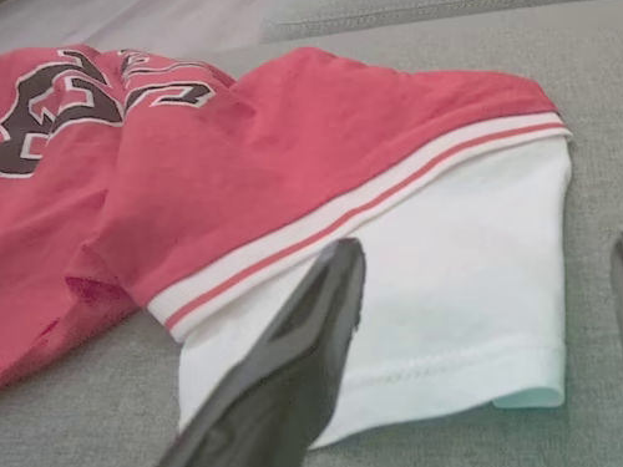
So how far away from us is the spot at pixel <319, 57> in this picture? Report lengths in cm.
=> 28.7
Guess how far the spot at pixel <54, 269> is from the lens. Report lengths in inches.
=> 10.0
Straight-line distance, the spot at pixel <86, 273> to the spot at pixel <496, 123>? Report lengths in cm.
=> 15.4
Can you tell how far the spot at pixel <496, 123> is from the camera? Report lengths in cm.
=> 23.3
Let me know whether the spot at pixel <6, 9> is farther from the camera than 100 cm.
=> yes
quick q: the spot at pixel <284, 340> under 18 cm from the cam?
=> yes
